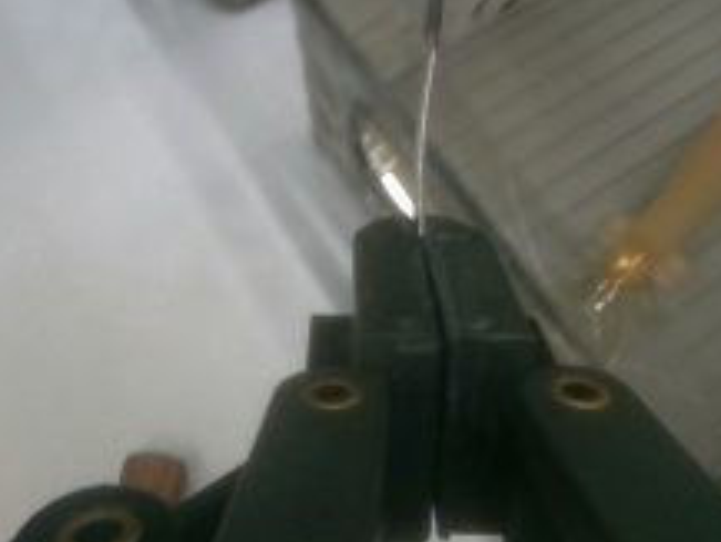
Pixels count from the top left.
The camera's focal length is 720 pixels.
Can you tell me which is farther away, the spot at x=147, y=271 or the spot at x=201, y=1?
=> The spot at x=201, y=1 is further away.
Not the pixel distance, the real one: how far is the spot at x=58, y=377 from the spot at x=167, y=118? Use inches.
=> Just about 3.4 inches.
Please determine how far apart the spot at x=496, y=167 and the spot at x=147, y=271 are. Use inches.
=> Best guess: 4.3 inches.
Compute the depth of the spot at x=84, y=104 in camera coordinates. Use inches.
=> It's roughly 9.2 inches from the lens.
distance camera the spot at x=629, y=51
Use inches.
=> 9.3 inches from the camera.
How far is the spot at x=84, y=104 located from the spot at x=629, y=51? Use inches.
=> It comes to 7.1 inches.
The spot at x=58, y=377 — depth? Use inches.
=> The camera is 8.0 inches from the spot at x=58, y=377.
